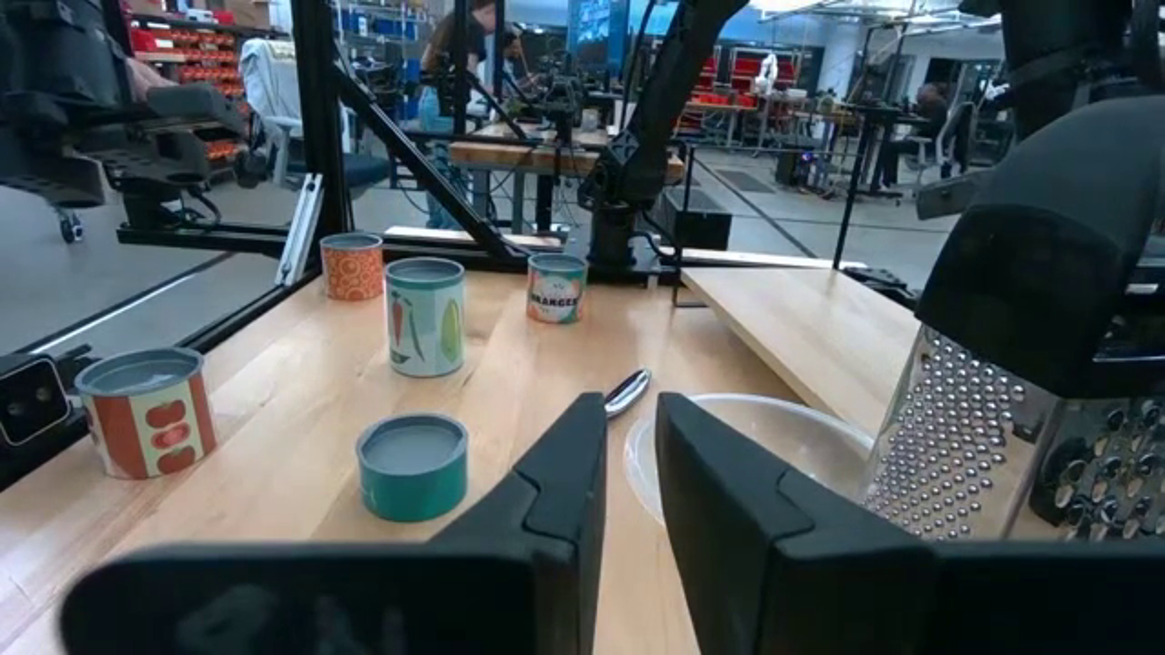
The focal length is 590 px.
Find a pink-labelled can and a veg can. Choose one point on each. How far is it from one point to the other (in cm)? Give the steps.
Pink-labelled can: pixel (142, 390), depth: about 33.6 cm
Veg can: pixel (426, 279), depth: about 49.8 cm
Difference across the image: about 14.4 cm
Depth difference = 49.8 - 33.6 = 16.2 cm
Distance = sqrt(difference across the image^2 + depth difference^2) = sqrt(14.4^2 + 16.2^2) = 21.7 cm
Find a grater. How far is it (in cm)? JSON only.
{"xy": [1016, 453], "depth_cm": 17.0}
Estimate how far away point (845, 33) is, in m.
3.970
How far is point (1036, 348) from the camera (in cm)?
15.6
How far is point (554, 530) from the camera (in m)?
0.058
